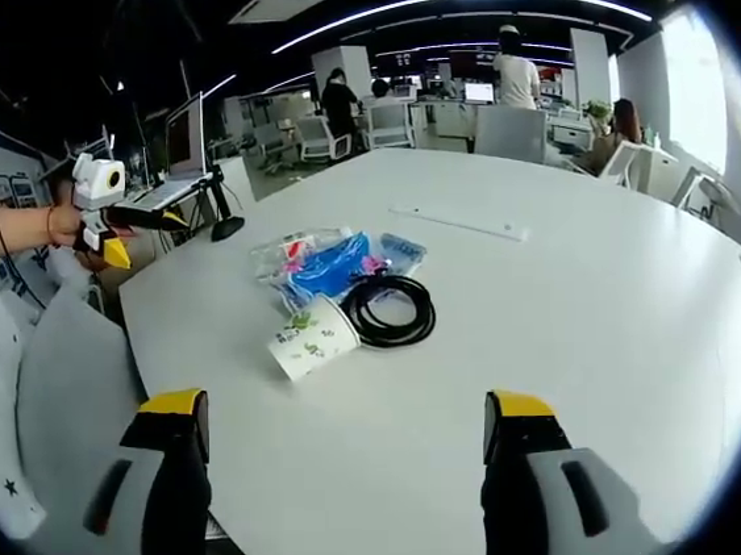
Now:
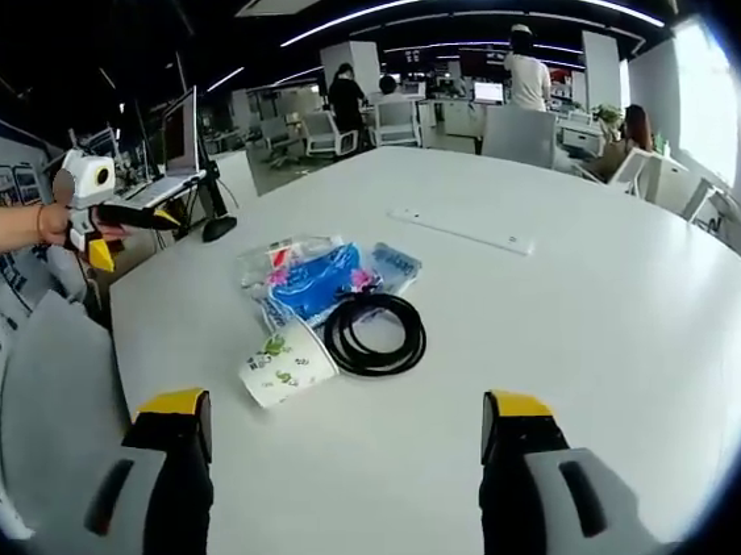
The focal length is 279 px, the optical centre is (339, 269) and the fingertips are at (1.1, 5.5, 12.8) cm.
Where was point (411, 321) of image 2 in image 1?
[421, 299]
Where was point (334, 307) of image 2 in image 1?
[349, 289]
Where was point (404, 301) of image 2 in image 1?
[414, 281]
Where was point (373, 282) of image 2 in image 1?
[383, 265]
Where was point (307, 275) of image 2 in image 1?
[321, 263]
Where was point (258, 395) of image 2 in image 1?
[287, 366]
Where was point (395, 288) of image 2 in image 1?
[404, 271]
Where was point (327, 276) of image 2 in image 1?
[340, 263]
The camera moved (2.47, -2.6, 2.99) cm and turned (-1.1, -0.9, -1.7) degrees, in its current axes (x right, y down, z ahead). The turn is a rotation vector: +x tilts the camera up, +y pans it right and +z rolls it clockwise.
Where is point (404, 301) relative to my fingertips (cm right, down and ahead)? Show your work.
Same point in image 1: (414, 281)
Lens distortion: small
Without the rotation = (414, 281) rotated by (1.1, 0.9, 1.7) degrees = (418, 278)
Disparity in y = 278 - 301 = -23 px
Pixels from centre = 278 - 269 = 9 px
Depth = (focal length * move down - pixels from centre * move ahead) / disparity = (279 * (-2.6) - 9 * 2.99) / (-23) = (-725.4 - 26.91) / (-23) = -752.31 / (-23) = 32.7 cm
Right of the camera ~ 7.8 cm
Down from the camera ~ 3.9 cm
Offset = (right, down, depth) - fingertips = (7.8, 3.9, 32.7) - (1.1, 5.5, 12.8) = (6.7, -1.6, 19.9) cm
Between the fingers? no
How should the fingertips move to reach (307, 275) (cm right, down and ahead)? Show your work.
Same point in image 1: (321, 263)
Lens distortion: small
Without the rotation = (321, 263) rotated by (1.1, 0.9, 1.7) degrees = (326, 257)
Disparity in x = 326 - 307 = 19 px
Pixels from centre = 326 - 339 = -13 px
Depth = (focal length * move right - pixels from centre * move ahead) / disparity = (279 * 2.47 - (-13) * 2.99) / 19 = (689.13 - (-38.87)) / 19 = 728 / 19 = 38.3 cm
Right of the camera = (x - centre x) * depth / focal length = (307 - 339) * 38.3 / 279 = -4.4 cm
Down from the camera = (y - centre y) * depth / focal length = (275 - 269) * 38.3 / 279 = 0.8 cm
Offset = (right, down, depth) - fingertips = (-4.4, 0.8, 38.3) - (1.1, 5.5, 12.8) = (-5.5, -4.7, 25.5) cm
Between the fingers? no
